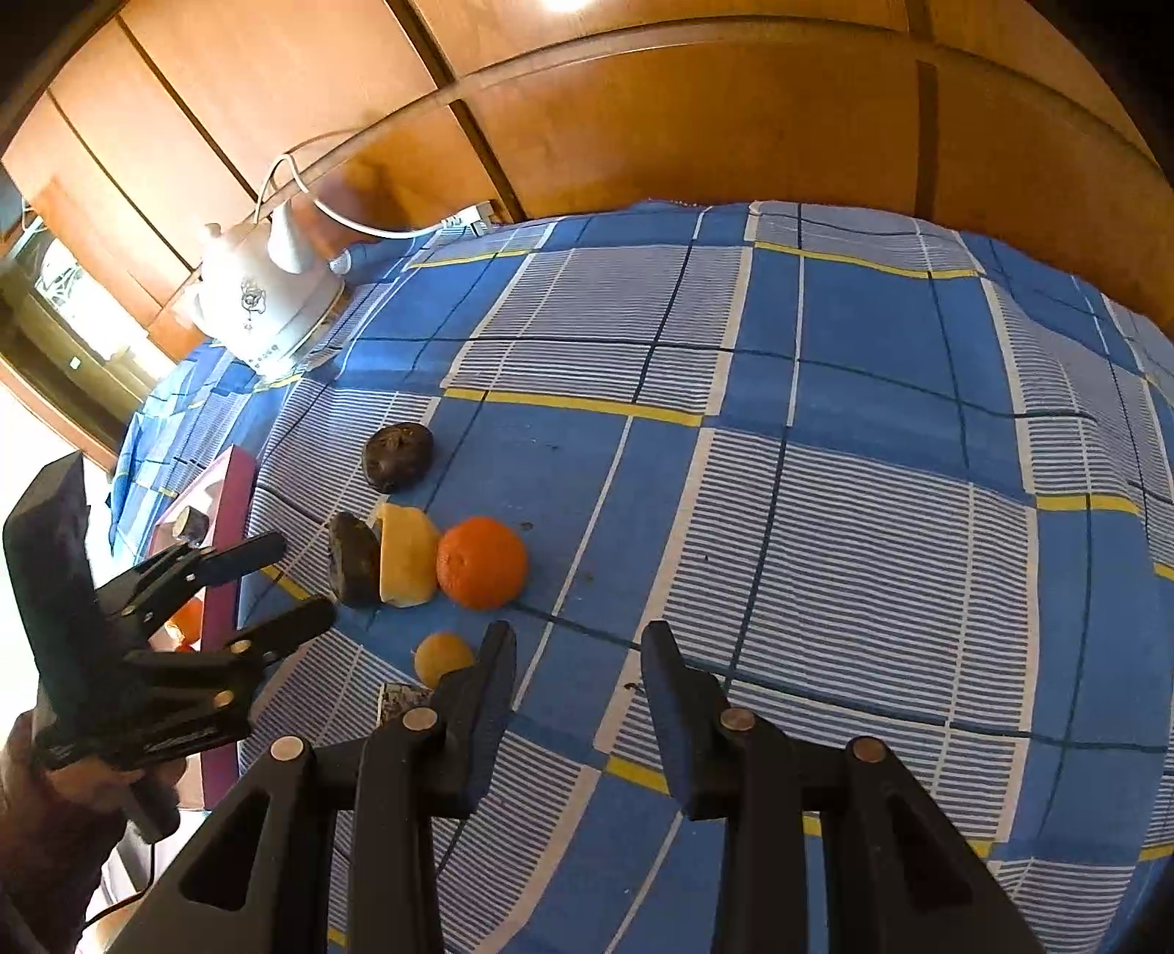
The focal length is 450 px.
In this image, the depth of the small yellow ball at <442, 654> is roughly 6.9 inches.
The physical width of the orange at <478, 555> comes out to 1.5 inches.
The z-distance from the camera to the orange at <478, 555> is 7.0 inches.
